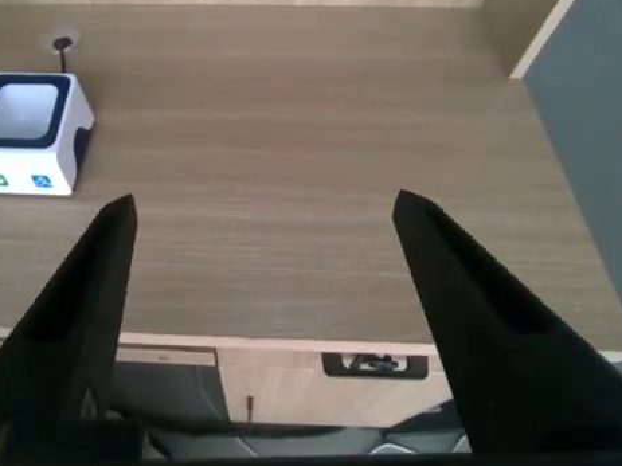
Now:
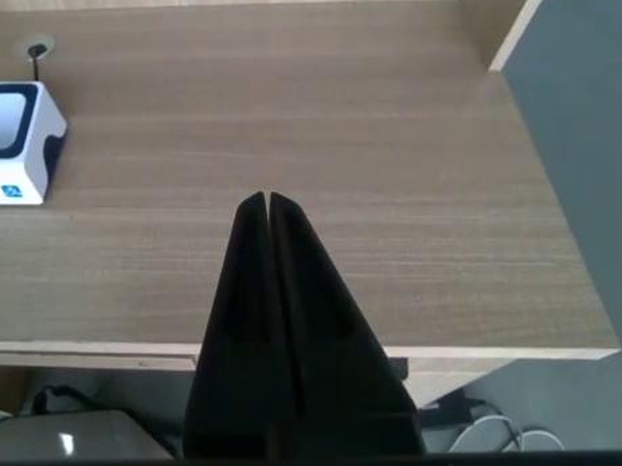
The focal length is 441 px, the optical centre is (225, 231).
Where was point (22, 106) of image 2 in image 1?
[54, 97]
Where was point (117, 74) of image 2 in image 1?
[143, 70]
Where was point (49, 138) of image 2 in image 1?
[78, 130]
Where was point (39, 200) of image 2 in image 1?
[68, 191]
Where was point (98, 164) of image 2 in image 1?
[126, 157]
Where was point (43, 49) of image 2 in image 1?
[69, 42]
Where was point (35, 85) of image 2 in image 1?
[67, 77]
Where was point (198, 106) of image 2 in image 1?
[224, 104]
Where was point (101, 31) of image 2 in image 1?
[126, 27]
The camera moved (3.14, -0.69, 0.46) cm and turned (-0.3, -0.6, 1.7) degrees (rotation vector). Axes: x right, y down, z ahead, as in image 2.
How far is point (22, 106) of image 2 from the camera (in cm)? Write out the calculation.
In image 1: (54, 97)
Lens distortion: small
With the camera's turn undone = (54, 97) rotated by (0.3, 0.6, -1.7) degrees = (55, 100)
Parallax in x = 55 − 22 = 33 px
Pixels from centre = 55 − 225 = -170 px
Depth = (focal length × move right − pixels from centre × move ahead) / parallax = (441 × 3.14 − (-170) × 0.46) / 33 = (1384.74 − (-78.2)) / 33 = 1462.94 / 33 = 44.3 cm
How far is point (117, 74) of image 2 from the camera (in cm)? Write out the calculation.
In image 1: (143, 70)
Lens distortion: small
With the camera's turn undone = (143, 70) rotated by (0.3, 0.6, -1.7) degrees = (143, 70)
Parallax in x = 143 − 117 = 26 px
Pixels from centre = 143 − 225 = -82 px
Depth = (focal length × move right − pixels from centre × move ahead) / parallax = (441 × 3.14 − (-82) × 0.46) / 26 = (1384.74 − (-37.72)) / 26 = 1422.46 / 26 = 54.7 cm
